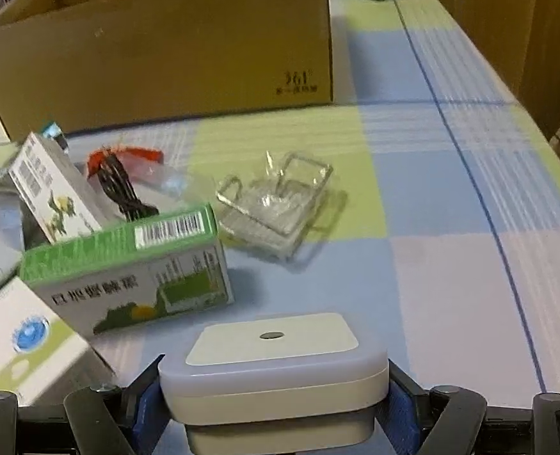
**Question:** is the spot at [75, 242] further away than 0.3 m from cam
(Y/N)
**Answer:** N

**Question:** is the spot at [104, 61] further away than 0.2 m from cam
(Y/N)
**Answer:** Y

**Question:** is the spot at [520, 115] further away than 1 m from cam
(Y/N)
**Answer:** N

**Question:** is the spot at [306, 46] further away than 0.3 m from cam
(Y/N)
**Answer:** Y

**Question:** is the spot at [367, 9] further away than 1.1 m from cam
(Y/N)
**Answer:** N

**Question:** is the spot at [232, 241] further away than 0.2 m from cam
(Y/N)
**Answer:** Y

